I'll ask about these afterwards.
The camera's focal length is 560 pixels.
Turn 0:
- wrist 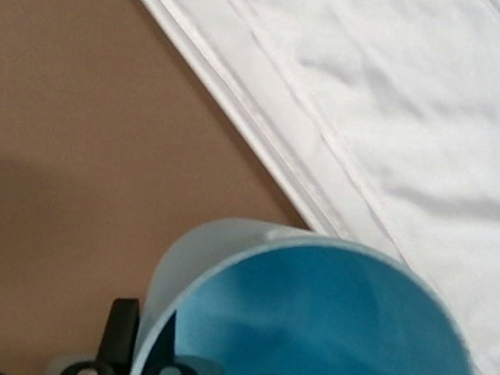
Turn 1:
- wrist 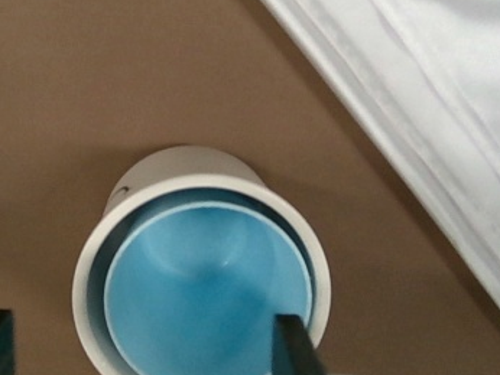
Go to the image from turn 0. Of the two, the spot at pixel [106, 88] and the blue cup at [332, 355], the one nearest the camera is the blue cup at [332, 355].
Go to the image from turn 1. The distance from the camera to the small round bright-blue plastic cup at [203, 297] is 27 cm.
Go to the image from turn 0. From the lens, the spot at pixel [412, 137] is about 38 cm away.
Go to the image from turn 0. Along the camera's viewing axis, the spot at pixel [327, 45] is 36 cm out.
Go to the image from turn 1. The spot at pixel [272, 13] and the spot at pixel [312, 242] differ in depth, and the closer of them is the spot at pixel [312, 242].
